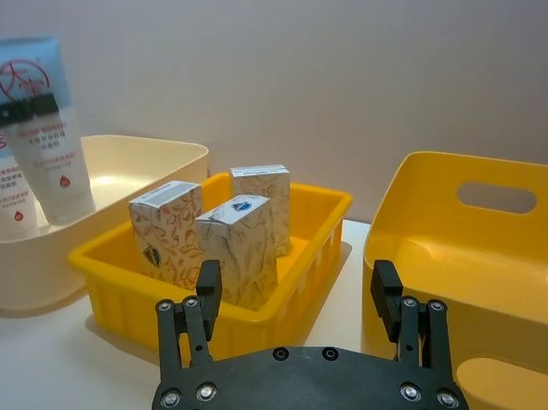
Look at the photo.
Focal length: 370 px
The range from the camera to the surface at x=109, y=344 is 30.0 centimetres.
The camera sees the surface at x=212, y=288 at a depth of 15.8 centimetres.
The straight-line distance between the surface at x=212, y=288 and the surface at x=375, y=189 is 38.4 centimetres.
